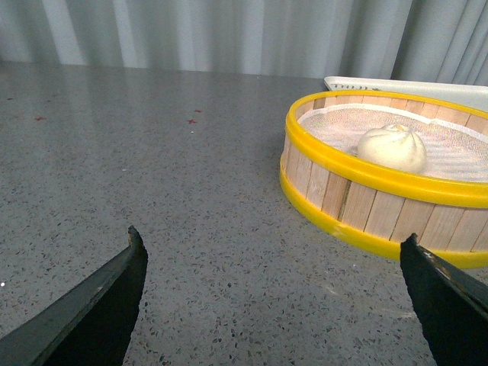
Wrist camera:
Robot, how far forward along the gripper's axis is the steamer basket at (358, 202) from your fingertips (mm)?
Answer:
100
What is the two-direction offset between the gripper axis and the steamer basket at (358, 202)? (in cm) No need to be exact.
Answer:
right by 7, down by 5
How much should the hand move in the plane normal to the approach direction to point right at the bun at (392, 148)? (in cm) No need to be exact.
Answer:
right by 12, down by 3
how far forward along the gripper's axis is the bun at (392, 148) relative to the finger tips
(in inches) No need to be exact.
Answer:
6
